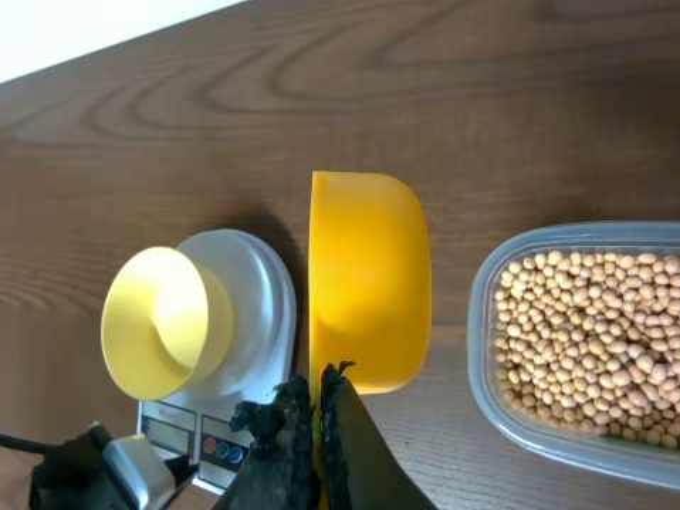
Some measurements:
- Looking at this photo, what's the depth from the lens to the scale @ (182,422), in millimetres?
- Measured from the camera, the scale @ (182,422) is 403 millimetres away.
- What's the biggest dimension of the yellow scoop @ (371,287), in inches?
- From one end to the other, the yellow scoop @ (371,287) is roughly 2.1 inches.
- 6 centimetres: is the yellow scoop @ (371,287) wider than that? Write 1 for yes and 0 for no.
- 0
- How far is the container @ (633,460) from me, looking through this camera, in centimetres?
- In camera coordinates, the container @ (633,460) has a depth of 21.0 centimetres.
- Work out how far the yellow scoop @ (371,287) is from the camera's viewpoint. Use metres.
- The depth of the yellow scoop @ (371,287) is 0.106 metres.
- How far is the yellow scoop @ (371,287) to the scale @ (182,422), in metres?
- The distance separating the yellow scoop @ (371,287) and the scale @ (182,422) is roughly 0.351 metres.
